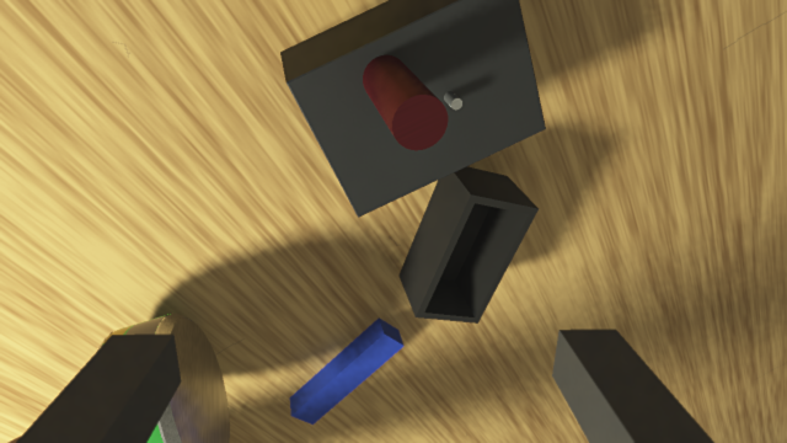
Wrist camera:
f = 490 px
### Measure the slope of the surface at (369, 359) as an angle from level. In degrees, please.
0

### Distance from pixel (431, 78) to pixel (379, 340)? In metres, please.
0.17

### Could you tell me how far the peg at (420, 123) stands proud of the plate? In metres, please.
0.05

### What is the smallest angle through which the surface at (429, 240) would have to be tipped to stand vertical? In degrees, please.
0

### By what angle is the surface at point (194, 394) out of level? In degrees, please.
90

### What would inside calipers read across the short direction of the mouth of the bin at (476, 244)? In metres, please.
0.03

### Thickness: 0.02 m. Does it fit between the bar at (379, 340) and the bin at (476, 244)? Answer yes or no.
Yes

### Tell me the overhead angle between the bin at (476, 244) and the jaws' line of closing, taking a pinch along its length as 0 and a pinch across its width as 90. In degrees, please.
72

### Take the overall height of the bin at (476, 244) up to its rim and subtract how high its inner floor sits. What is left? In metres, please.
0.03

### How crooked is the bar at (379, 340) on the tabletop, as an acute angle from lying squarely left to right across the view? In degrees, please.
43

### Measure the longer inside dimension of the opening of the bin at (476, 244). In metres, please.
0.07

